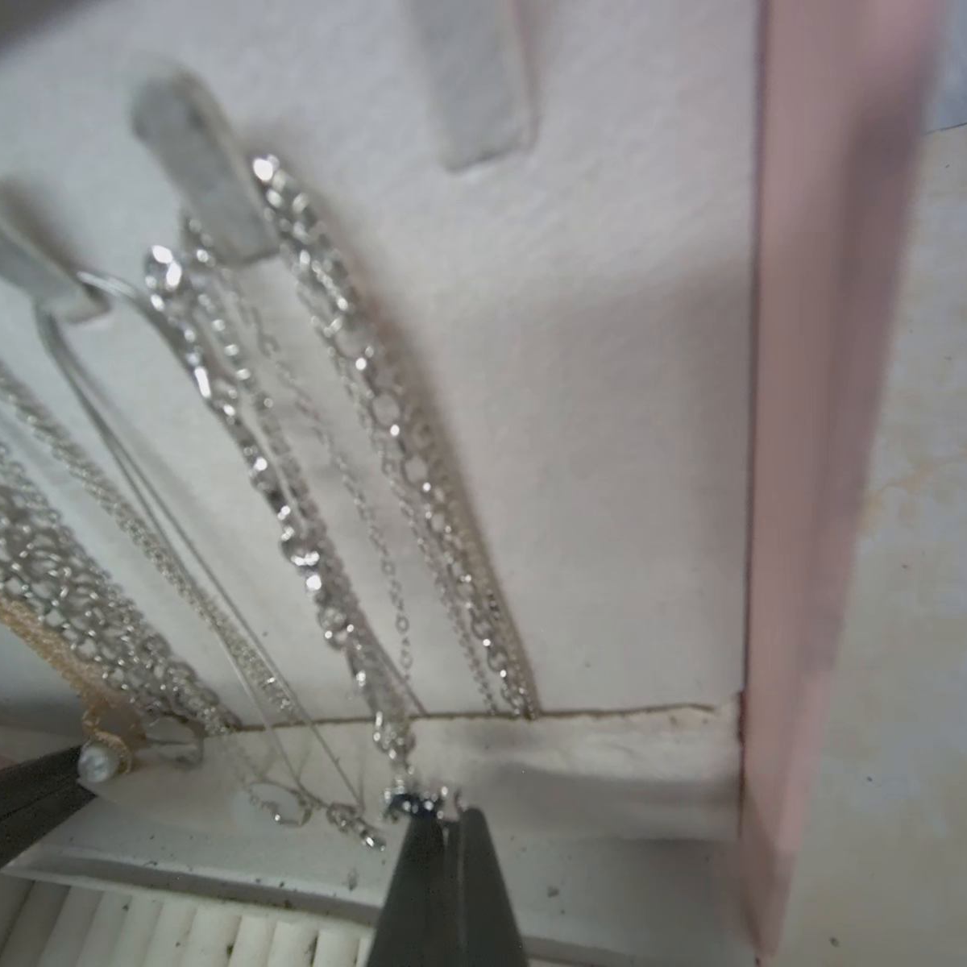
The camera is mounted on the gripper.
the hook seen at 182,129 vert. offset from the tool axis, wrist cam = 10 centimeters up.
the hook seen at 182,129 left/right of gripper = Left.
